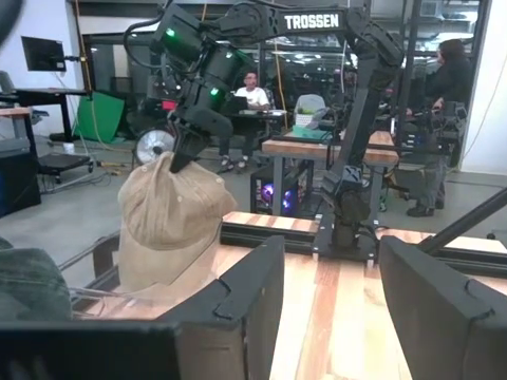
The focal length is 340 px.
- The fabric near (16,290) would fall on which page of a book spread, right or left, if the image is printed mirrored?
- Right.
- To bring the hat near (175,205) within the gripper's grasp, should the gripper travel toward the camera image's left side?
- Yes.
